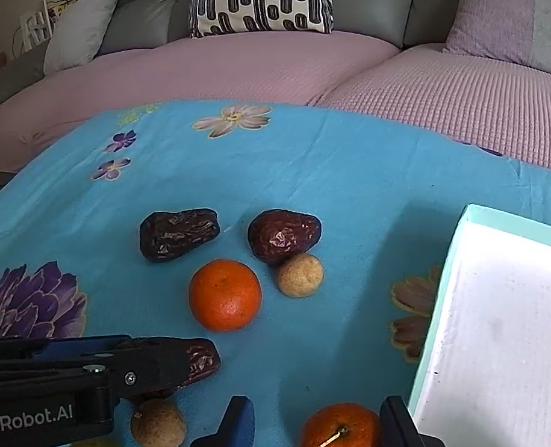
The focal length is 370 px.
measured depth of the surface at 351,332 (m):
0.175
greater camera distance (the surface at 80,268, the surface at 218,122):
surface at 218,122
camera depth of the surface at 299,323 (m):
0.184
